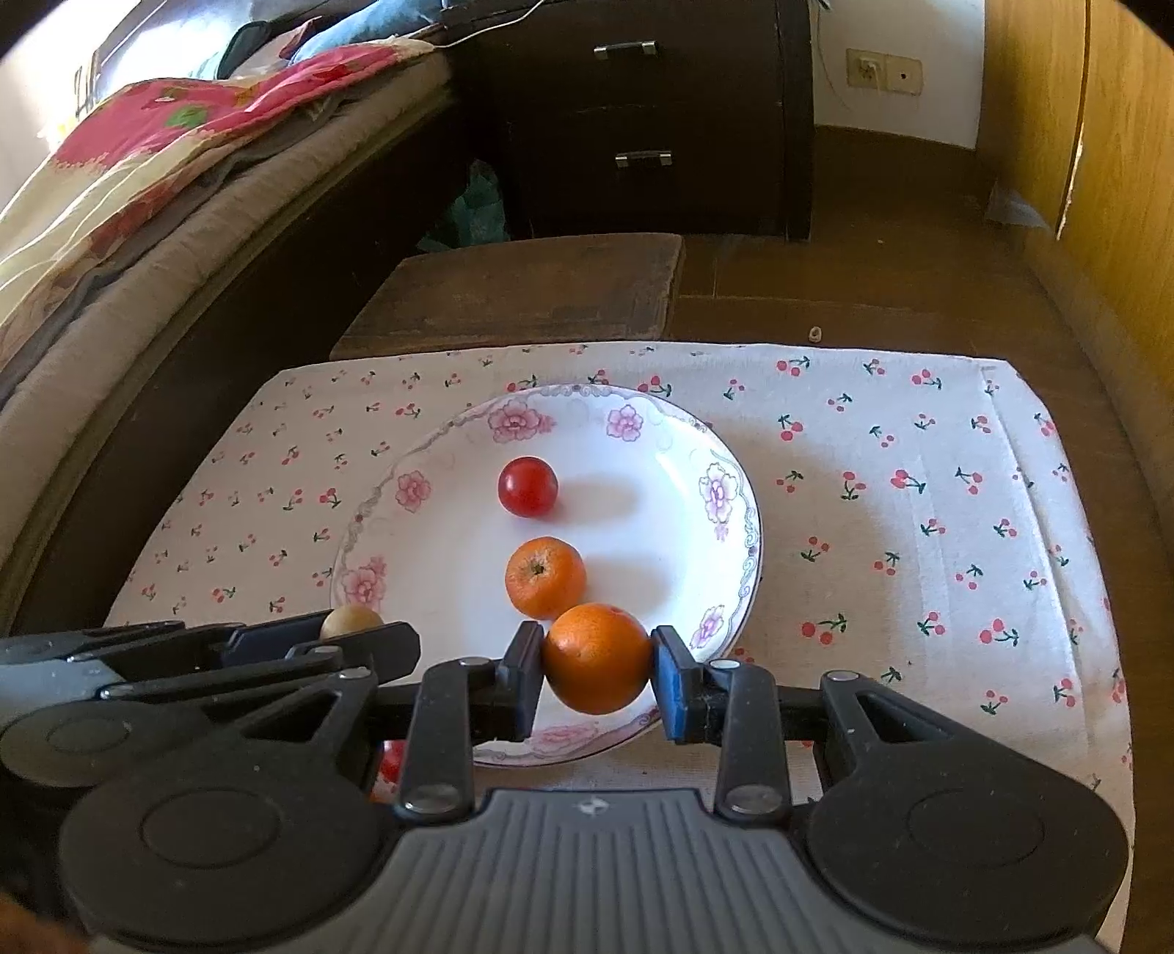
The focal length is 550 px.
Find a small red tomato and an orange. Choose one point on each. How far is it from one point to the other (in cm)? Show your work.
Small red tomato: at (527, 485), depth ≈ 24.7 cm
Orange: at (596, 654), depth ≈ 12.7 cm
Offset in the image plane ≈ 5.5 cm
Depth offset = 24.7 - 12.7 = 12.0 cm
Distance = sqrt(offset in the image plane^2 + depth offset^2) = sqrt(5.5^2 + 12.0^2) = 13.2 cm
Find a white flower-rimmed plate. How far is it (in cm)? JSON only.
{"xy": [658, 511], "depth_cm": 24.6}
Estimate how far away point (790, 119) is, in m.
0.64
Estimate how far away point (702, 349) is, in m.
0.31
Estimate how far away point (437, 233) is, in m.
0.78
